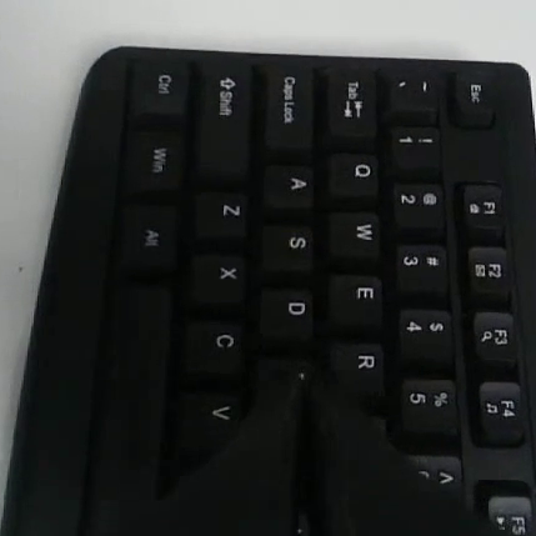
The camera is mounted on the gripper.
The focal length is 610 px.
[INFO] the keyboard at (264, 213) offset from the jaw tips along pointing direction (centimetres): 7
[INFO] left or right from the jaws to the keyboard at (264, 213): left
